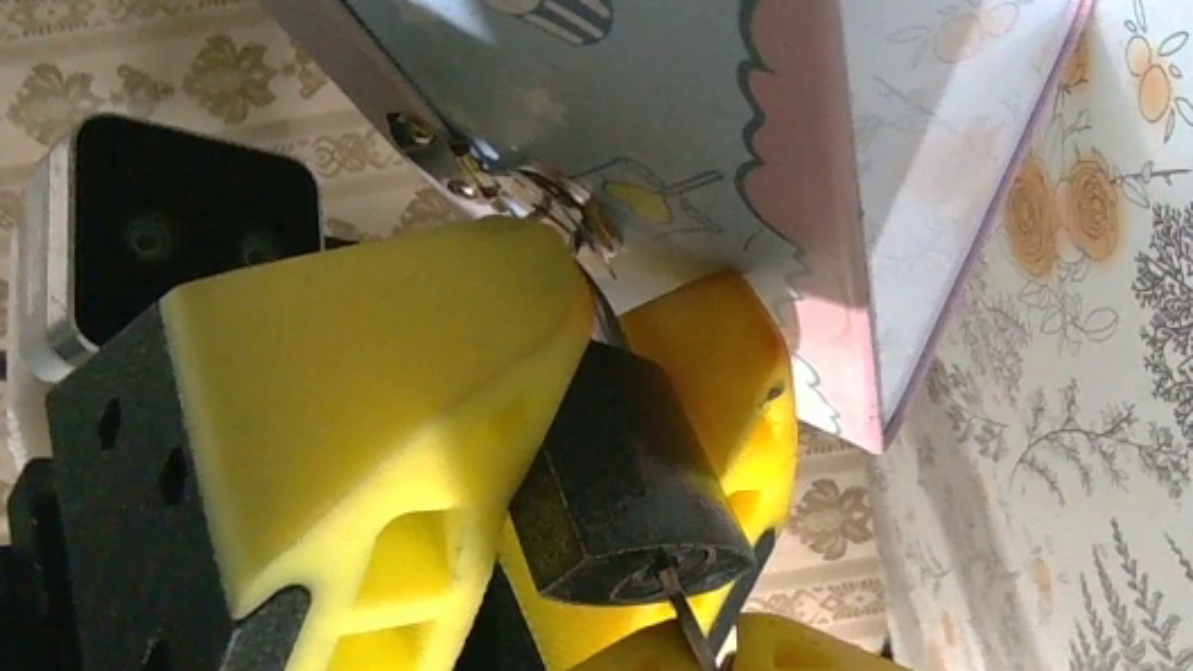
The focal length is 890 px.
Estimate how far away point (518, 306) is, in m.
0.081
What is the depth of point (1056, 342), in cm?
26.5
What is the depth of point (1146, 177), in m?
0.199
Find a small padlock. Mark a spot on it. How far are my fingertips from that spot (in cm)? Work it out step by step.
Where the fingertips would meet: at (718, 663), depth ≈ 9.3 cm
Small padlock: at (617, 502), depth ≈ 8.1 cm
Forward = object depth - fingertip depth = 8.1 - 9.3 = -1.2 cm
Right of the fingertips ≈ -0.9 cm
Down from the fingertips ≈ -1.9 cm
Distance = √(forward² + right² + down²) = √((-1.2)² + (-0.9)² + (-1.9)²) = 2.4 cm
